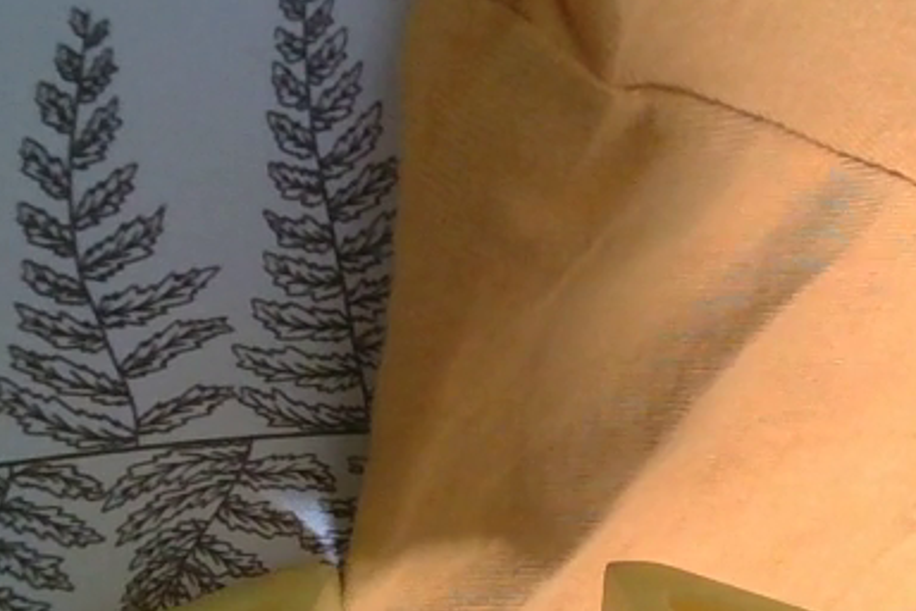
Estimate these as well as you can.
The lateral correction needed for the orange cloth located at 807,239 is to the right.
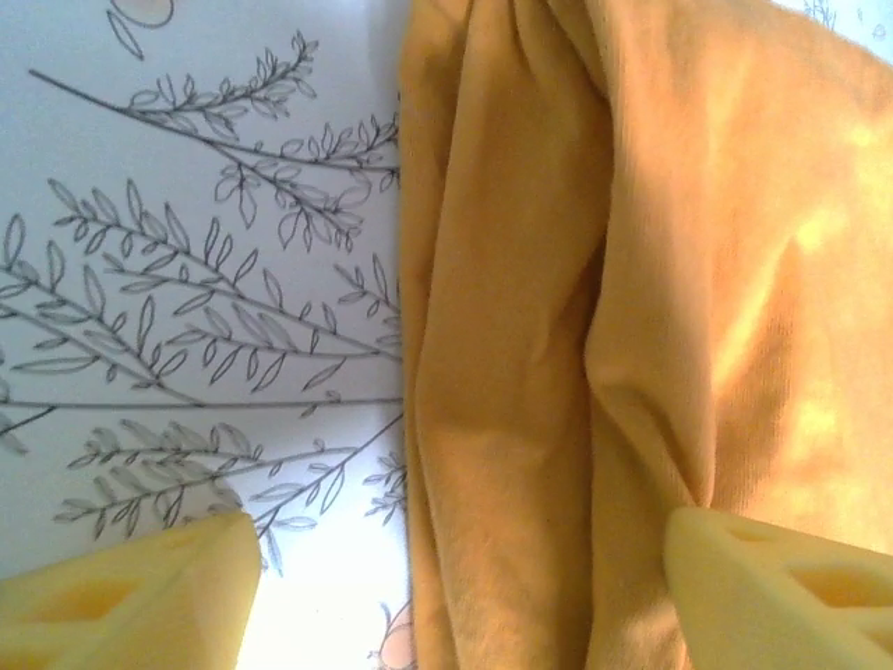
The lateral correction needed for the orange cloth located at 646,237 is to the right.
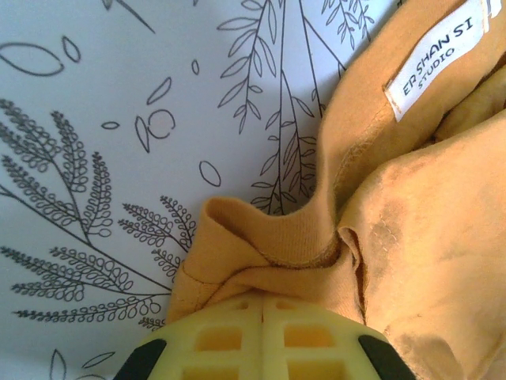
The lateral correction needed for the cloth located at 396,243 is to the right.
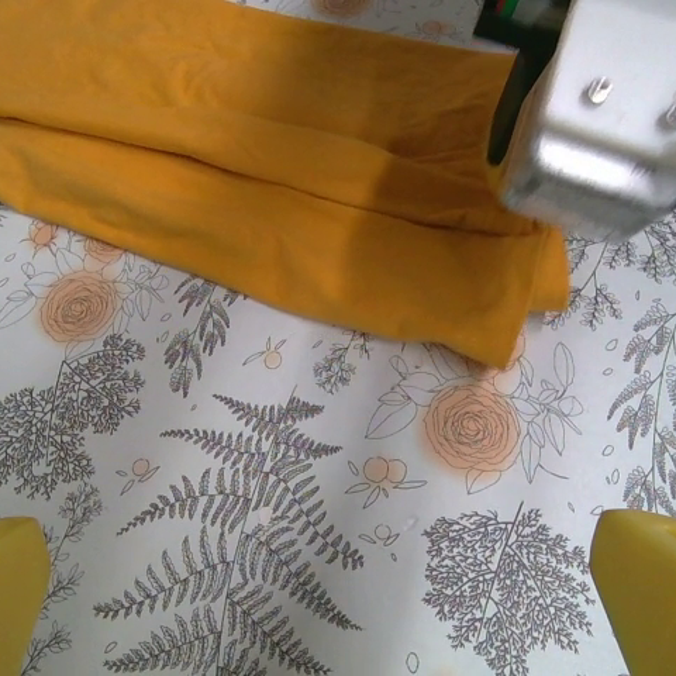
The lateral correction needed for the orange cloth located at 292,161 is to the left.
